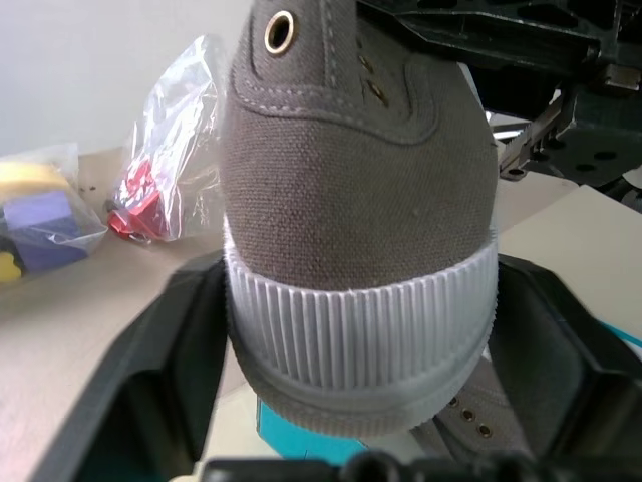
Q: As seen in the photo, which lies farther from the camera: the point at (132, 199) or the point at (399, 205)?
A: My answer is the point at (132, 199).
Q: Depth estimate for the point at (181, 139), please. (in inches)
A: Estimated at 13.7 in.
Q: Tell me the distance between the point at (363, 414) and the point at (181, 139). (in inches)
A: It comes to 12.9 in.
